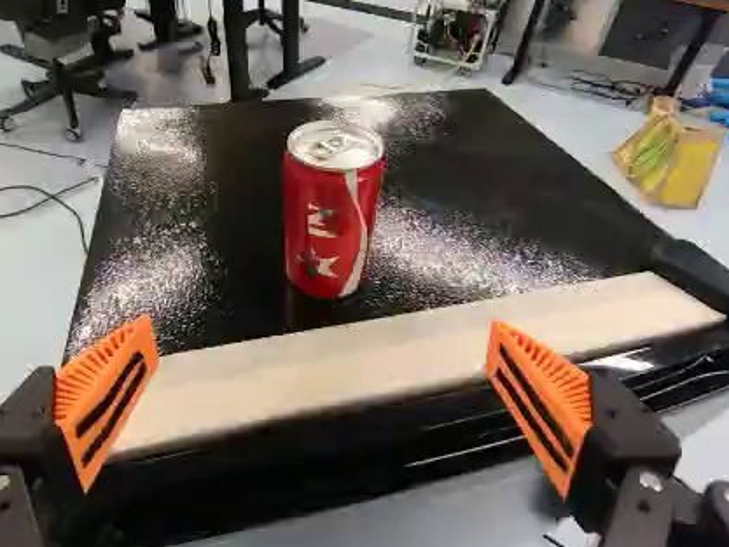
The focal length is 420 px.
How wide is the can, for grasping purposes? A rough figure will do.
Maybe 2 inches.

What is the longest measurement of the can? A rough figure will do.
About 5 inches.

